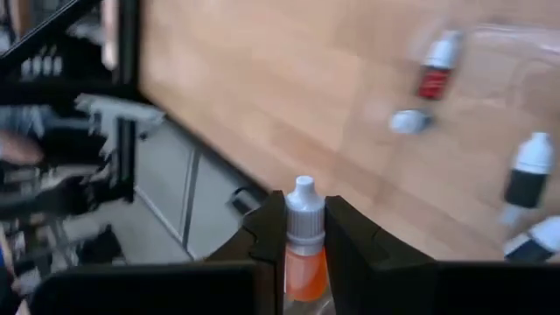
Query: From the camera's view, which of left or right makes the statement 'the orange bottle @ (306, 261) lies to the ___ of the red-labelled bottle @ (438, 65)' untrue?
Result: Right
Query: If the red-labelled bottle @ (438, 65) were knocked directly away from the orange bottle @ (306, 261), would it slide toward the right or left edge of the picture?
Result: Right
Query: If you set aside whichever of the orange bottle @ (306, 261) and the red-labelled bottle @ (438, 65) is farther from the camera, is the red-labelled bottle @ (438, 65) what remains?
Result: No
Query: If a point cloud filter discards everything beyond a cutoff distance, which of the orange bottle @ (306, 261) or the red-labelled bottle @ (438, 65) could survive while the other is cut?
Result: The orange bottle
